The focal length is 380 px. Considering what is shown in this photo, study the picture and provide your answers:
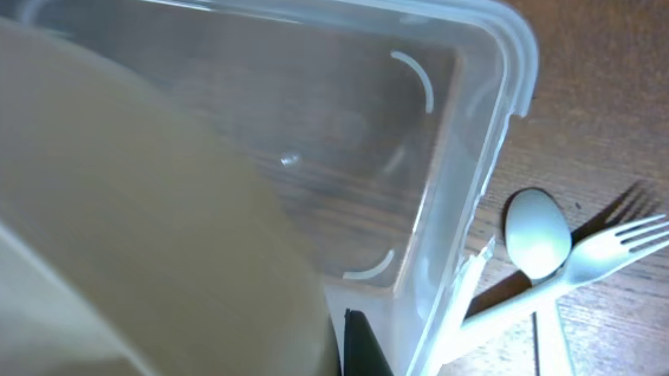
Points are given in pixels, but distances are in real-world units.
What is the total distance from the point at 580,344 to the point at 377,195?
16.2cm

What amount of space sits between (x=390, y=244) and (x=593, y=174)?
0.12 m

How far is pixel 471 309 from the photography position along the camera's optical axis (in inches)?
10.06

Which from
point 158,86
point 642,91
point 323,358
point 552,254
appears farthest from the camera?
point 158,86

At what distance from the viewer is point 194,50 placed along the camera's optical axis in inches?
9.39

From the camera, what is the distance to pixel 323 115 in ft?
0.77

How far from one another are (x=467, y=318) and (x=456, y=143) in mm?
120

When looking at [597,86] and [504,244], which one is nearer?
[597,86]

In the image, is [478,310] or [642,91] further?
[478,310]

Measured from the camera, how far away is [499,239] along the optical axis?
0.776 feet

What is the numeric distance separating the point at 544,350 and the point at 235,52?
10.82 inches

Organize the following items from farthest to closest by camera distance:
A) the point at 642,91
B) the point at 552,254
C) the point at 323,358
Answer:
the point at 552,254
the point at 642,91
the point at 323,358

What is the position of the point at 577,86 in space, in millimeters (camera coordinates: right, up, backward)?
(125, 52, -202)

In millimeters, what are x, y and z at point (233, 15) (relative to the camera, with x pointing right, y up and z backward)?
(-60, 102, -227)

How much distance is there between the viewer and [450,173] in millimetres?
229

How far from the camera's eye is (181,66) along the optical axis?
9.60 inches

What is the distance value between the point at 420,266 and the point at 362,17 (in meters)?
0.16

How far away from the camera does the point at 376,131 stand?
23.1cm

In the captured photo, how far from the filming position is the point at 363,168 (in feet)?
0.79

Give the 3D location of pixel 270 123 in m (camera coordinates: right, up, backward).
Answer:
(-0.041, 0.041, -0.244)

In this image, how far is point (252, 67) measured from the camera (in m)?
0.23

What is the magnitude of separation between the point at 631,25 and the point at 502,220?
115mm

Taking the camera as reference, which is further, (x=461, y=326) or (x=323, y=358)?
(x=461, y=326)
